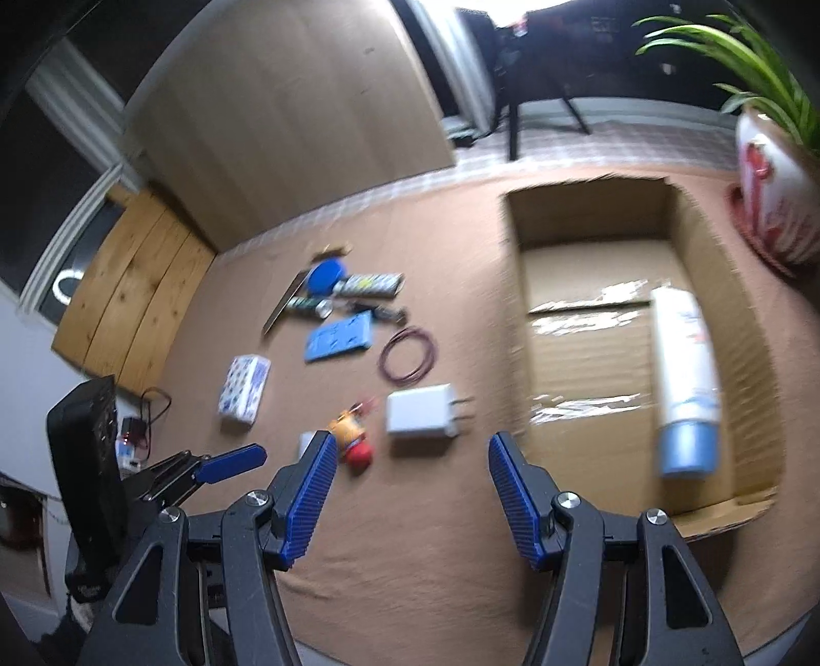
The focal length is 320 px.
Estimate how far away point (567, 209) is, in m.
0.23
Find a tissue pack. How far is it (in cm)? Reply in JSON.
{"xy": [244, 390], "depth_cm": 31.7}
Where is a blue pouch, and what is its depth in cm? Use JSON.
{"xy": [339, 336], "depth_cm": 31.9}
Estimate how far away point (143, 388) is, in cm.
47.2
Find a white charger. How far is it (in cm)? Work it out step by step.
Pixel: (422, 418)
Opposite edges: (385, 412), (457, 411)
Span in the image = sqrt((457 - 385)^2 + (412 - 411)^2) = 72 px
Physical span ≈ 5.5 cm
Distance = focal length * physical span / span in the image = 320 * 5.5 / 72 = 24.4 cm
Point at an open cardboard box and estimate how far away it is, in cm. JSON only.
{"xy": [520, 328], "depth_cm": 19.2}
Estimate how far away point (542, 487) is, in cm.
8.1
